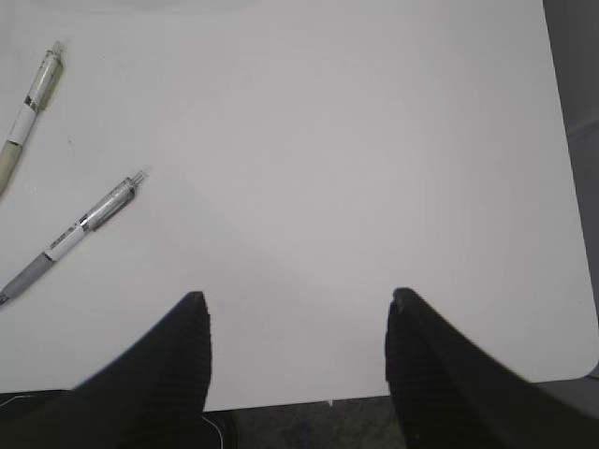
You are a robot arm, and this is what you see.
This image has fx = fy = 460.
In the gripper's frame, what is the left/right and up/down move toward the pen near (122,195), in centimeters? Left by 13.6 cm and down by 7.2 cm.
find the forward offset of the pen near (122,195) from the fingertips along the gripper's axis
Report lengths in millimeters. 244 mm.
